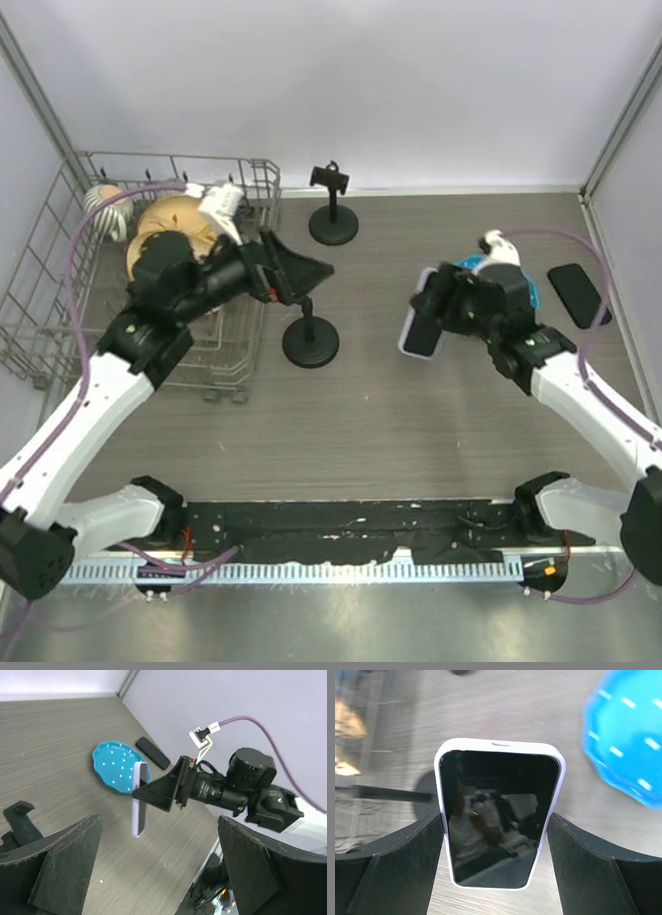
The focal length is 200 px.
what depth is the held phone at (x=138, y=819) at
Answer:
38.9 centimeters
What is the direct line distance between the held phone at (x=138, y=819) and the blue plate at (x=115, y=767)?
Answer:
28.3 centimeters
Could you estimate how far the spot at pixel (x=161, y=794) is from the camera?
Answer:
35.7 centimeters
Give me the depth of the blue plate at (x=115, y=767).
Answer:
61.8 centimeters
